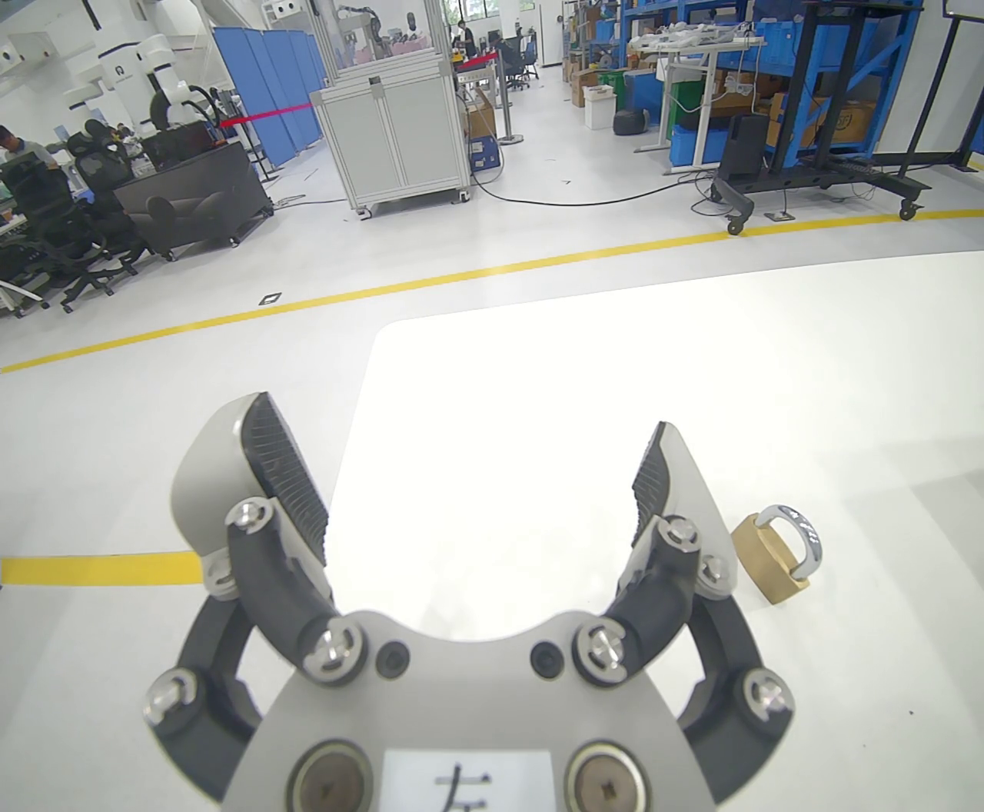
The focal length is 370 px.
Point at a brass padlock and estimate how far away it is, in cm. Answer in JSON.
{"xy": [766, 559], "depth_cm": 20.2}
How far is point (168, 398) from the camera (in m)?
1.73
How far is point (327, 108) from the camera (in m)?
2.46
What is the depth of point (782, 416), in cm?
29.3
